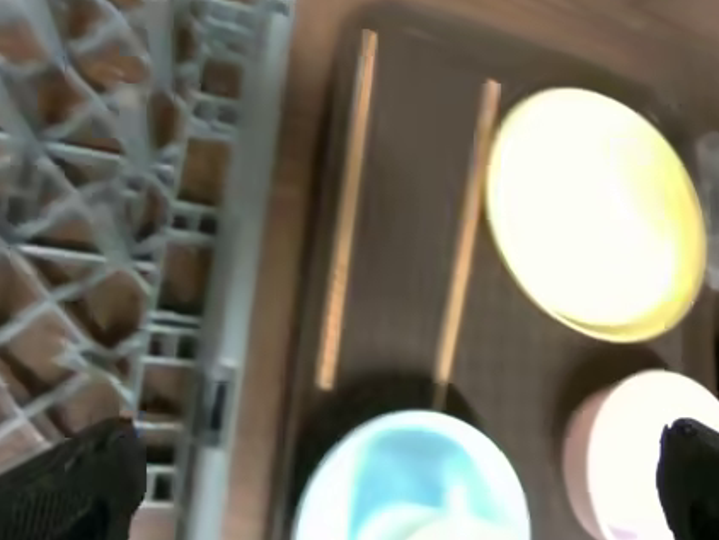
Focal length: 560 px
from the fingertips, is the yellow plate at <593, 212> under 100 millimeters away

No.

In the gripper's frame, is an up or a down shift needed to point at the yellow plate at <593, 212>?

Down.

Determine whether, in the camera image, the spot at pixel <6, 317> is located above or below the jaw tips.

Above.

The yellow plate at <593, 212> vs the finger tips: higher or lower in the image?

Higher.

